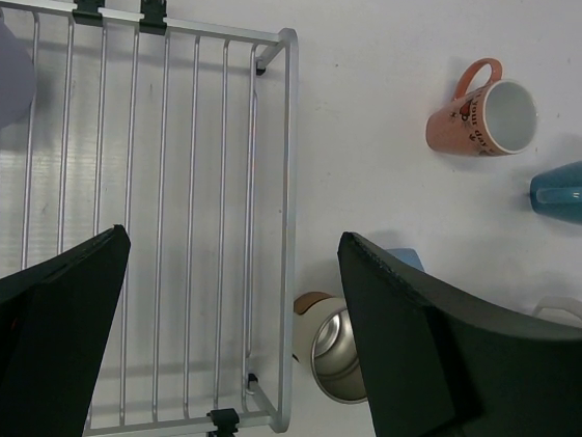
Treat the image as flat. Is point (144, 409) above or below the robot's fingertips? In the image, point (144, 409) is below the robot's fingertips.
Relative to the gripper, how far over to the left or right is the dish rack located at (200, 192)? About 3.9 cm to the left.
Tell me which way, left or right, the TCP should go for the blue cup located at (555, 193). It's right for the blue cup located at (555, 193).
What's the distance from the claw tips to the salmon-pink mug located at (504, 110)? The salmon-pink mug located at (504, 110) is 37.0 cm away.
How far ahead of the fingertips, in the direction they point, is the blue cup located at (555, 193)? Still 18.3 cm.
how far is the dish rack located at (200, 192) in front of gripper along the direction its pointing 15.2 cm or so.
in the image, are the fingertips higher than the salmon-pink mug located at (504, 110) No.
